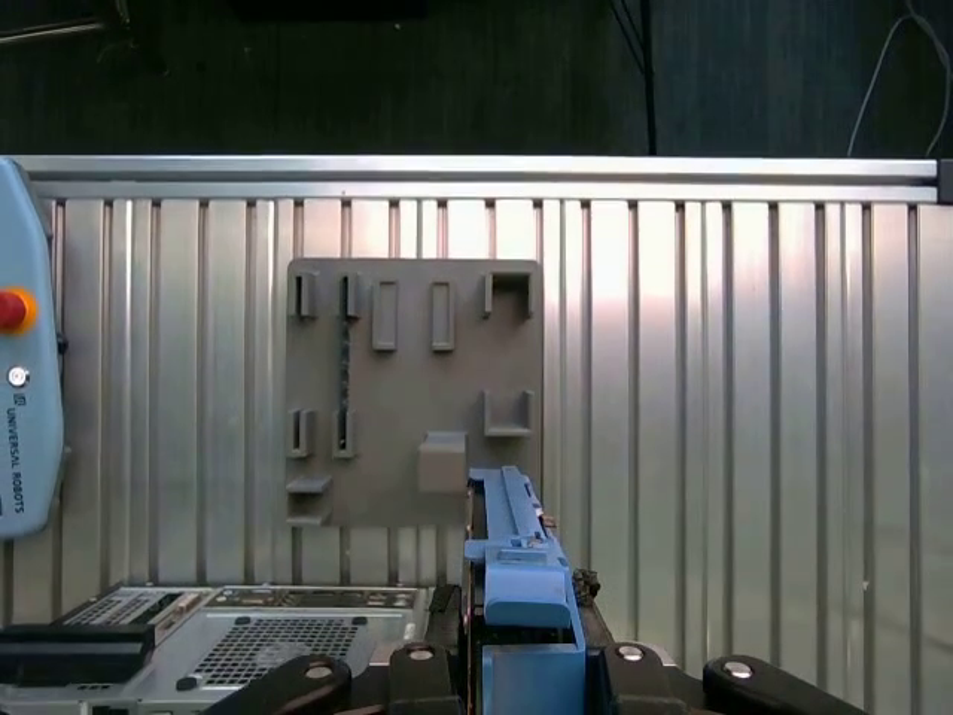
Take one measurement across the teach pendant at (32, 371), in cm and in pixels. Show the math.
Real span ≈ 26.2 cm
Opposite edges: (32, 191), (32, 532)
Span in the image = 532 - 191 = 341 px
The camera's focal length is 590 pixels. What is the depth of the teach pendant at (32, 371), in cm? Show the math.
Depth = focal length · real span / span in the image = 590 · 26.2 / 341 = 45.3 cm
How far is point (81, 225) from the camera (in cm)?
48.0
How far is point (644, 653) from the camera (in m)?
0.108
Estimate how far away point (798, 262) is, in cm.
49.0
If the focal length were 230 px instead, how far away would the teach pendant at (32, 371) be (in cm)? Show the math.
Depth = focal length · real span / span in the image = 230 · 26.2 / 341 = 17.7 cm
